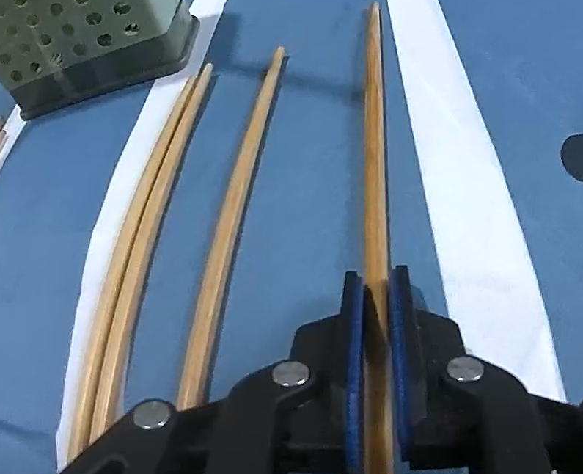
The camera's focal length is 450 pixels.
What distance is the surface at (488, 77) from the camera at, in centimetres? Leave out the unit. 17.0
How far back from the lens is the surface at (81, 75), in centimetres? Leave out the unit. 23.0
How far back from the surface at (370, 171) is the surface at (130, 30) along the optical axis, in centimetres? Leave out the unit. 5.5
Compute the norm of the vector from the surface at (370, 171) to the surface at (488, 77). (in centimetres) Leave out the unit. 7.3
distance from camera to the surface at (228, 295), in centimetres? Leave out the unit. 14.7
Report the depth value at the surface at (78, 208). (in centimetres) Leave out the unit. 19.1
